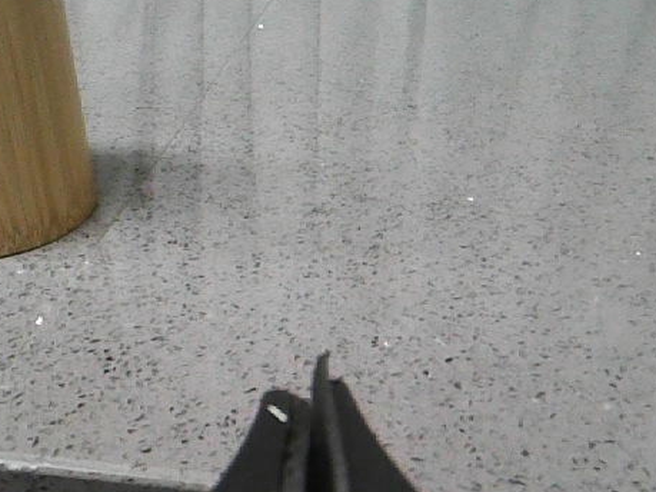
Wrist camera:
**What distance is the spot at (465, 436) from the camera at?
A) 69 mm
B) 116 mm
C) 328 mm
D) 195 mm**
D) 195 mm

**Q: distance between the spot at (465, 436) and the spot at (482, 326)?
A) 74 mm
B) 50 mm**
B) 50 mm

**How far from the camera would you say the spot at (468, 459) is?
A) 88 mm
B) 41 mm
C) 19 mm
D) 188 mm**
D) 188 mm

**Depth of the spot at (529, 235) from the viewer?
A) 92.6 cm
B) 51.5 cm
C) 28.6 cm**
C) 28.6 cm

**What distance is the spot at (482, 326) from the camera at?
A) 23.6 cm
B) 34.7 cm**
A) 23.6 cm

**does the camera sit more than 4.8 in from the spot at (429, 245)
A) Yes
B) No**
A) Yes

